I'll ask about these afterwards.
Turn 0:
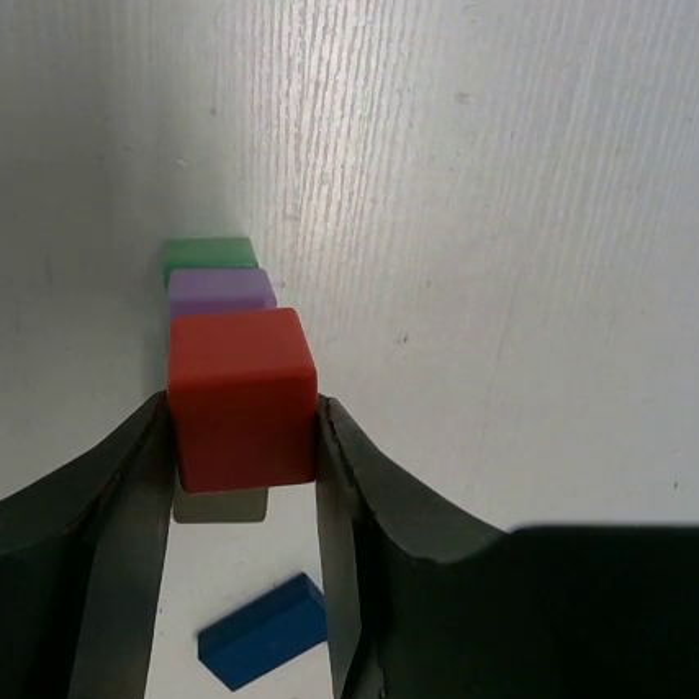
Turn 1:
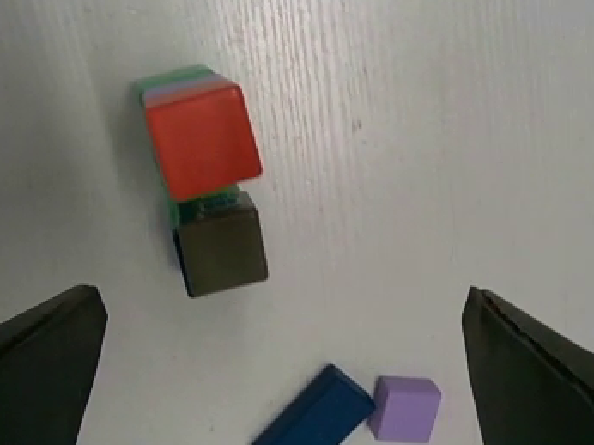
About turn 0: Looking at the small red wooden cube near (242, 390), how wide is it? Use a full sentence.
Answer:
The breadth of the small red wooden cube near (242, 390) is about 1.2 in.
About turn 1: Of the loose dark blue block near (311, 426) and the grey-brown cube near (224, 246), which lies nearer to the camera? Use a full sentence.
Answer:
Between the grey-brown cube near (224, 246) and the loose dark blue block near (311, 426), the nearer to the camera turns out to be the grey-brown cube.
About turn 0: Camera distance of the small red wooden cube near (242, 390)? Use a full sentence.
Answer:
From the look of it, the small red wooden cube near (242, 390) is 5.0 in from the camera.
